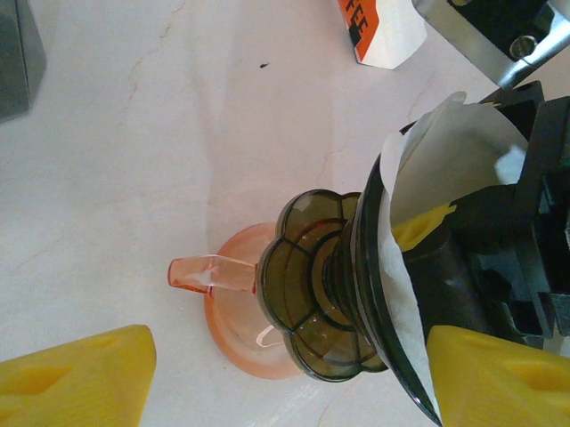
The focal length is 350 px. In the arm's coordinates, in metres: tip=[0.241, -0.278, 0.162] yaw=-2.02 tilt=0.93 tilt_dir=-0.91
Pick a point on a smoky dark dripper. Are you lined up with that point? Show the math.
Smoky dark dripper: pixel (321, 303)
Spot straight below the gripper: (170, 343)
Offset right in the picture ≈ 0.048 m
Offset up in the picture ≈ 0.016 m
Picture right, in the arm's axes = (cos(yaw), sin(yaw)) = (cos(-2.02), sin(-2.02)) = (-0.434, -0.901)
Picture up, in the arm's axes = (-sin(yaw), cos(yaw)) = (0.901, -0.434)
Move = offset right × picture right + offset up × picture up = 0.048 × (-0.434, -0.901) + 0.016 × (0.901, -0.434) = (-0.006, -0.050) m
Target = tip + move = (0.241, -0.278) + (-0.006, -0.050) = (0.235, -0.328) m
Length of the move = √((-0.006)² + (-0.050)²) = 0.050 m
Lined up (within 0.02 m)? 0.050 ≥ 0.02, so no
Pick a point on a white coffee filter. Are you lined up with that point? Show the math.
White coffee filter: pixel (445, 143)
Spot straight below the gripper: (170, 343)
Offset right in the picture ≈ 0.046 m
Offset up in the picture ≈ 0.061 m
Picture right, in the arm's axes = (cos(yaw), sin(yaw)) = (cos(-2.02), sin(-2.02)) = (-0.434, -0.901)
Picture up, in the arm's axes = (-sin(yaw), cos(yaw)) = (0.901, -0.434)
Move = offset right × picture right + offset up × picture up = 0.046 × (-0.434, -0.901) + 0.061 × (0.901, -0.434) = (0.035, -0.068) m
Target = tip + move = (0.241, -0.278) + (0.035, -0.068) = (0.276, -0.346) m
Length of the move = √(0.035² + (-0.068)²) = 0.076 m
Lined up (within 0.02 m)? 0.076 ≥ 0.02, so no
